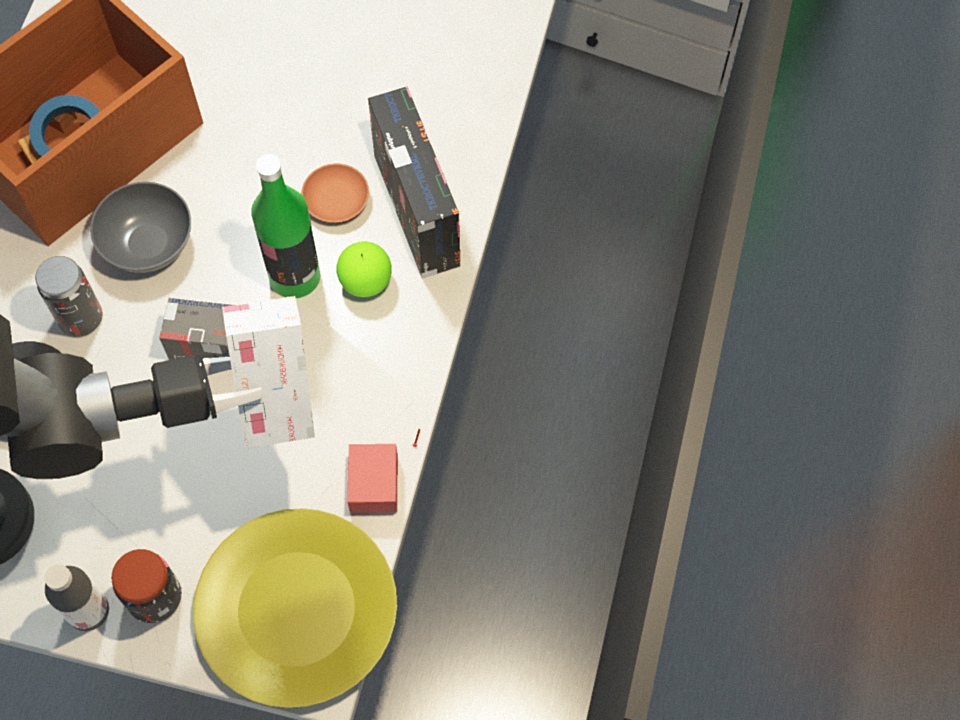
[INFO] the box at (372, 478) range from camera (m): 1.98
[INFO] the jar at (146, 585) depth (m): 1.86
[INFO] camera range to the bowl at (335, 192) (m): 2.21
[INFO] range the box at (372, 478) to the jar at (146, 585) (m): 0.32
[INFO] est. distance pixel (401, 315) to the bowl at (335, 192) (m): 0.23
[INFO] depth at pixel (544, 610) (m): 2.91
